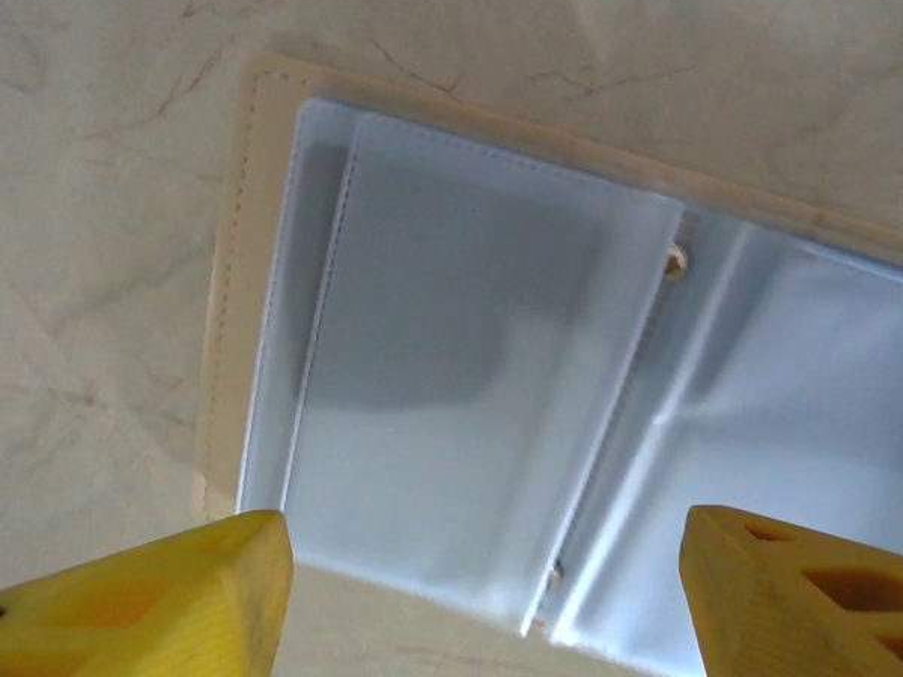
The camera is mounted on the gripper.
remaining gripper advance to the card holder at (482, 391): 3 centimeters.
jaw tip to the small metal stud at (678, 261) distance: 6 centimeters.
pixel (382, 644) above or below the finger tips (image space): Below.
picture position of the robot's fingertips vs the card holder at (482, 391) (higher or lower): Lower.
